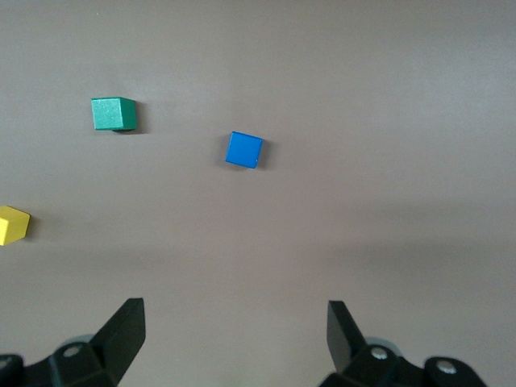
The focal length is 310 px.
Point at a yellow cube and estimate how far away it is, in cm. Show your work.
Position in the image: (13, 219)
Edge pixels: (14, 209), (14, 240)
Apparent span = 240 - 209 = 31 px
Real span ≈ 5.7 cm
Distance from the camera = focal length × real span / apparent span = 310 × 5.7 / 31 = 57.0 cm
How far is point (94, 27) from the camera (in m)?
0.521
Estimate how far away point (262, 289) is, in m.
0.587
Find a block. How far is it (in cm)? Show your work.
Position in the image: (244, 147)
Edge pixels: (228, 146), (259, 153)
Apparent span = √((259 - 228)² + (153 - 146)²) = 32 px
Real span ≈ 4.9 cm
Distance from the camera = focal length × real span / apparent span = 310 × 4.9 / 32 = 47.5 cm
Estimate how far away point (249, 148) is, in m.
0.476
